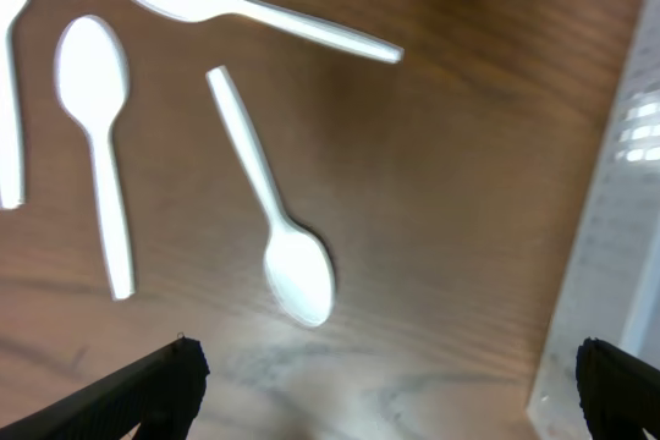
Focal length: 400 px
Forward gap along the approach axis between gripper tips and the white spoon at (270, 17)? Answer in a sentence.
The forward distance from the fingertips along the gripper's axis to the white spoon at (270, 17) is 20.1 cm.
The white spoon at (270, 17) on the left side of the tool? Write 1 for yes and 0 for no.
1
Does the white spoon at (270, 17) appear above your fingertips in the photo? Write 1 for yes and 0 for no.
1.
